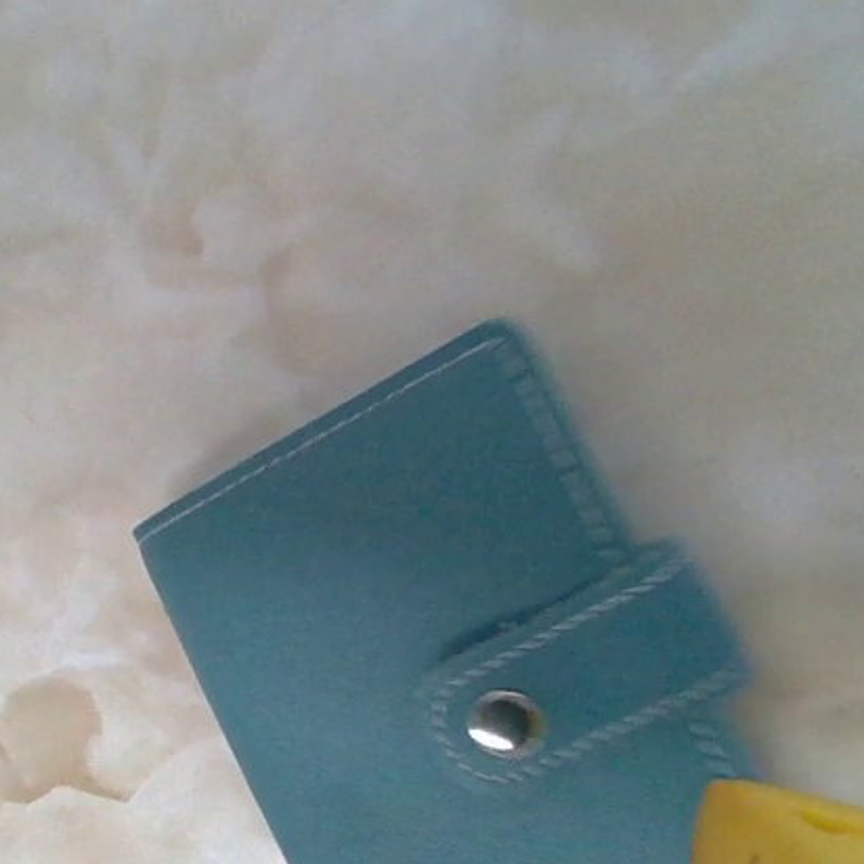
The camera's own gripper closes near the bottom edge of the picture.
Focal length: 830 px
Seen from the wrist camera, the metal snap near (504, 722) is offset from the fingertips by 0.024 m right.
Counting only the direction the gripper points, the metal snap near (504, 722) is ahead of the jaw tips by 0.026 m.
